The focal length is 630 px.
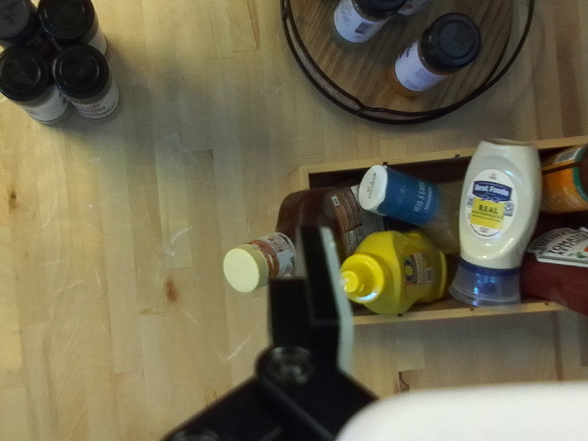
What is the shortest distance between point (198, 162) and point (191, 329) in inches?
6.49

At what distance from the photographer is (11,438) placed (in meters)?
0.580

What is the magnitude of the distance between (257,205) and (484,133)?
247 millimetres

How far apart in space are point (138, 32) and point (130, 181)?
0.145 meters

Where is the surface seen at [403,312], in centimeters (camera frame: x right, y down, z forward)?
(9.5, 8.1, 55.8)

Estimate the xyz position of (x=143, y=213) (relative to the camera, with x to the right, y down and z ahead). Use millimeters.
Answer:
(-147, -6, 608)

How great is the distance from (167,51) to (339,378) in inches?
21.97

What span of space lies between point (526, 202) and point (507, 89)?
0.656 feet

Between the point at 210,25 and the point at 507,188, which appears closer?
the point at 507,188

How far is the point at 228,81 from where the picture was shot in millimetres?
626

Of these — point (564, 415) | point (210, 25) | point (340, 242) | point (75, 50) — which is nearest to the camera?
point (564, 415)

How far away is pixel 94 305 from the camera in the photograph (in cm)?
59.7

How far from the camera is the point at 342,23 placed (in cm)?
57.7

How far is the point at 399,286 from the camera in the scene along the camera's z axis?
53.1 centimetres

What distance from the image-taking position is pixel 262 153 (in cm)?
63.0

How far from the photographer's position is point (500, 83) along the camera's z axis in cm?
67.4

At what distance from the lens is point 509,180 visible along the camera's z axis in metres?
0.520

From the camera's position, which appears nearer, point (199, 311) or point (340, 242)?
point (340, 242)

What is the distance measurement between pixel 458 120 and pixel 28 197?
43.6cm

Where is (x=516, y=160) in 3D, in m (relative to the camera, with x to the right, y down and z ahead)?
(0.176, -0.048, 0.518)

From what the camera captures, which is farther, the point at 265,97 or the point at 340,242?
the point at 265,97

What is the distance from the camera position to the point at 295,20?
0.617 metres

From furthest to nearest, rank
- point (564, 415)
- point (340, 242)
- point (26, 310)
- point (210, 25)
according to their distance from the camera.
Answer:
point (210, 25) → point (26, 310) → point (340, 242) → point (564, 415)
